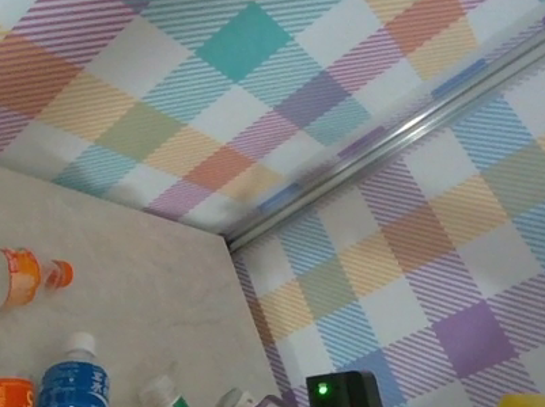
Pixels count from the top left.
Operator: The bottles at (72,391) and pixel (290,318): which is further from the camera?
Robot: Comparing pixel (290,318) and the bottles at (72,391), the more distant object is pixel (290,318).
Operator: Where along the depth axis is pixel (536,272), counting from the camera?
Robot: From where the picture was taken, pixel (536,272) is about 0.791 meters away.
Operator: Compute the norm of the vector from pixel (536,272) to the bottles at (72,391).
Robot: The real-world distance between pixel (536,272) and the bottles at (72,391) is approximately 0.649 meters.
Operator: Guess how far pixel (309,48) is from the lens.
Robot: The distance between the lens and pixel (309,48) is 0.672 meters.
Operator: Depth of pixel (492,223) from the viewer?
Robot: The depth of pixel (492,223) is 0.834 meters.
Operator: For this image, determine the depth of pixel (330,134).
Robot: Pixel (330,134) sits 0.863 meters from the camera.
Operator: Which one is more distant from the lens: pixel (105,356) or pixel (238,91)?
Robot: Ranking pixel (105,356) and pixel (238,91) by depth, the farther comes out as pixel (238,91).
